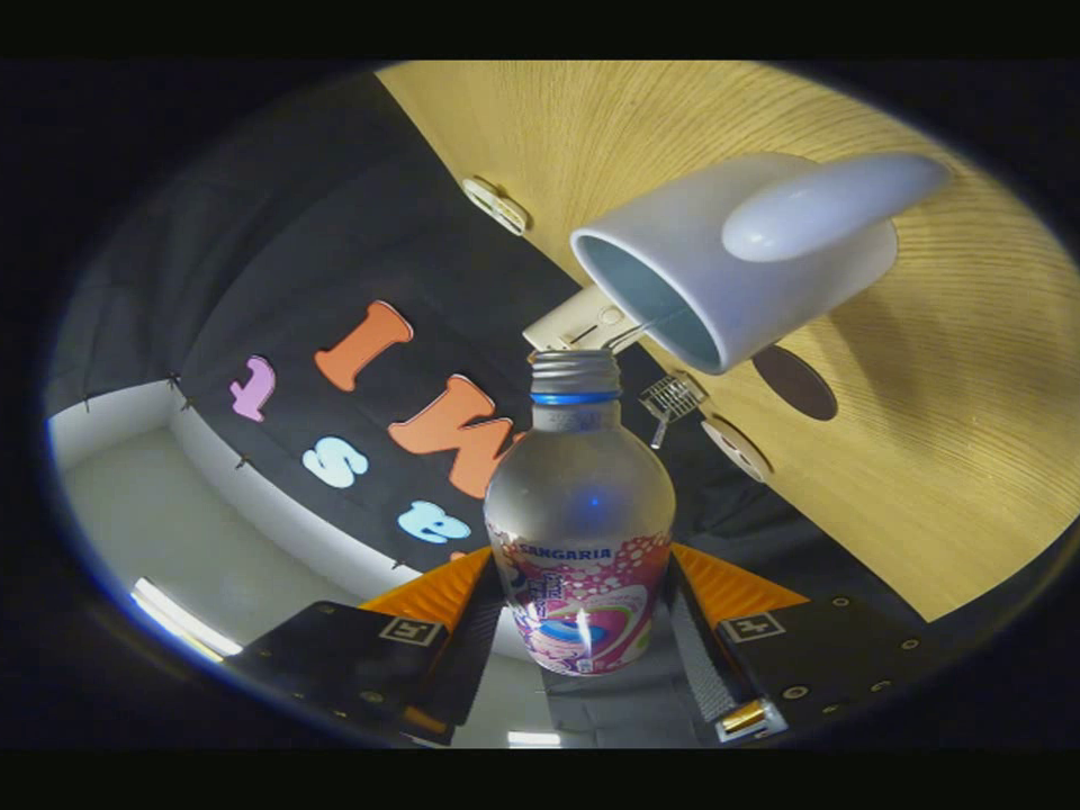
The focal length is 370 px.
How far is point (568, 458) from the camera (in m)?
0.101
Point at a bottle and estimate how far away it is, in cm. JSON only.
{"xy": [578, 507], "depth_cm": 9.5}
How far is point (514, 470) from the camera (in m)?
0.105
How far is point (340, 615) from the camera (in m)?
0.069
